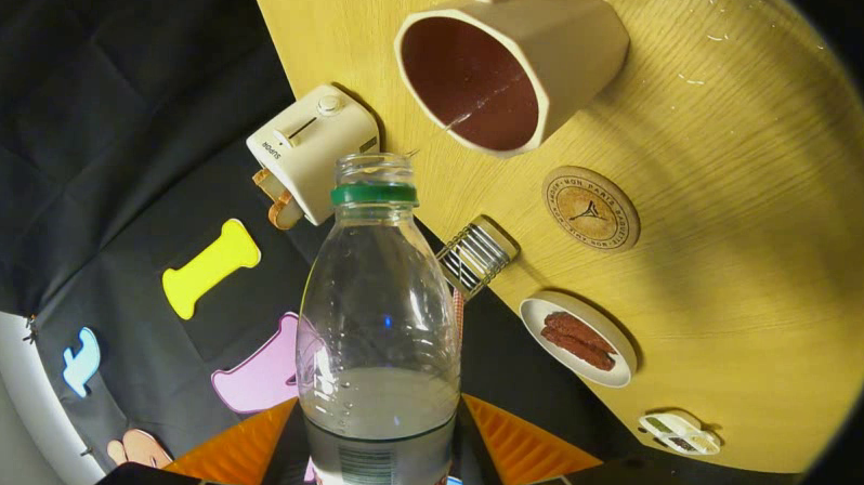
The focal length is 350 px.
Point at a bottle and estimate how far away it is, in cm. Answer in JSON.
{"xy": [374, 337], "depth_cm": 10.5}
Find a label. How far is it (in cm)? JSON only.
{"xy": [379, 474], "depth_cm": 10.1}
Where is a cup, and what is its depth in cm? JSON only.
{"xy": [509, 41], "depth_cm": 8.8}
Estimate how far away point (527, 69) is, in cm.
9.5
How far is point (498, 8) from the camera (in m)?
0.09
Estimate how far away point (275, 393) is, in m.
0.65
